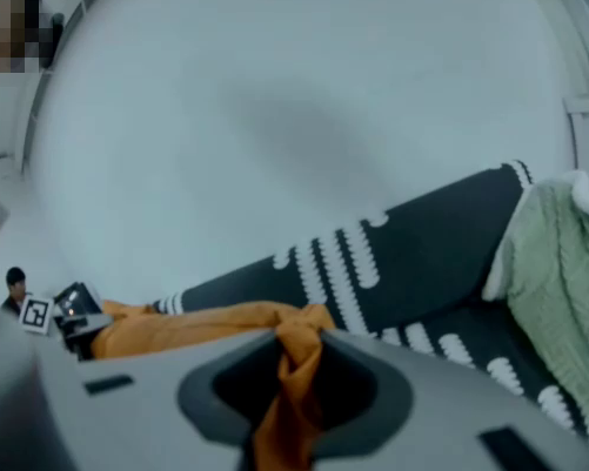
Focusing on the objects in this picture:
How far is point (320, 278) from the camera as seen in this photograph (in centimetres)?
43.9

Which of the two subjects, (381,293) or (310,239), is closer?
(381,293)

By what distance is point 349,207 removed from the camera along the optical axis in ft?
1.431

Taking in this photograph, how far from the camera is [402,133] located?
0.357 m

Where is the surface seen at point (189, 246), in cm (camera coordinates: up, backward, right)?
(-3.5, -56.9, -36.4)

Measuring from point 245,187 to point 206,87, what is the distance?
318 mm

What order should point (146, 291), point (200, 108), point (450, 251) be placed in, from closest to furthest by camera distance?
1. point (450, 251)
2. point (200, 108)
3. point (146, 291)

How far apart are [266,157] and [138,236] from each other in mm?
643

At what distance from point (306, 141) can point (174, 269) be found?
656 millimetres

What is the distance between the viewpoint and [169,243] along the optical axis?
1.916 ft

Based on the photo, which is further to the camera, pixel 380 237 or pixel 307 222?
pixel 307 222

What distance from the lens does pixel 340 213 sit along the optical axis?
1.462ft

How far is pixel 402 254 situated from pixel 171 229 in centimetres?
71.9

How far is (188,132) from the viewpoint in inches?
17.40

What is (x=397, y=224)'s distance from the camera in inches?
15.17

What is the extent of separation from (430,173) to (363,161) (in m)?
0.177

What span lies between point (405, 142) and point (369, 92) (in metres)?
0.147

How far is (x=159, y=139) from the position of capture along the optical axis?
46.1cm

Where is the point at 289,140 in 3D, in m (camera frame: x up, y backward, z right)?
(0.235, -0.411, -0.012)

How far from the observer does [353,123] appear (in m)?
0.372

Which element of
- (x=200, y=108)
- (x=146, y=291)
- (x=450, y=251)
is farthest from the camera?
(x=146, y=291)

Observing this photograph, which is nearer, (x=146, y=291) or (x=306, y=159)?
(x=306, y=159)

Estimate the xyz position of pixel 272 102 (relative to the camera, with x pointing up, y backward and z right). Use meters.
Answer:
(0.331, -0.386, -0.055)
